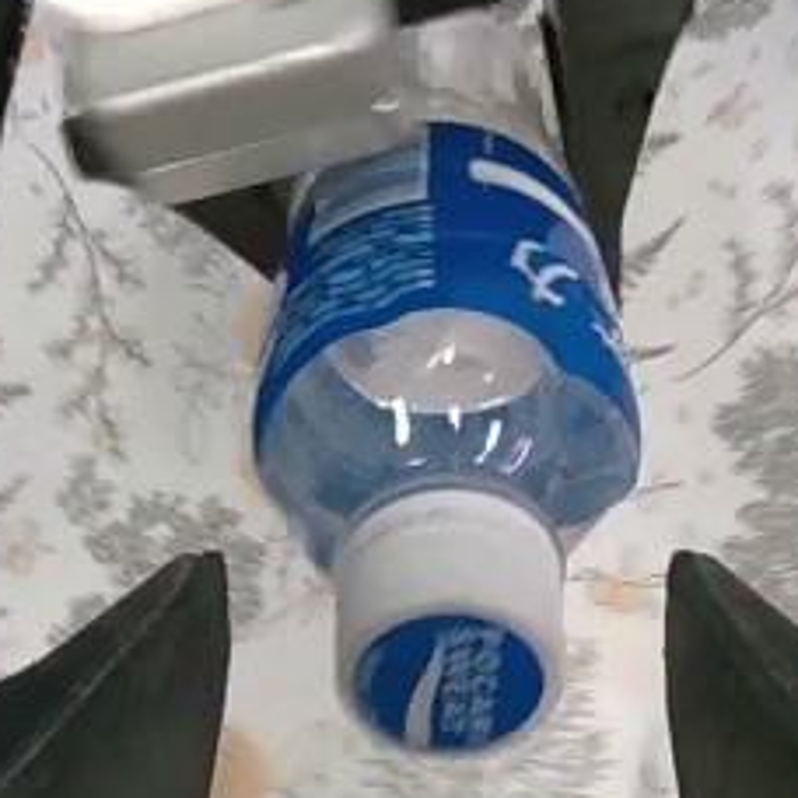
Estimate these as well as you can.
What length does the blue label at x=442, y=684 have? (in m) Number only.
0.025
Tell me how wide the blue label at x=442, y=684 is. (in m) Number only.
0.017
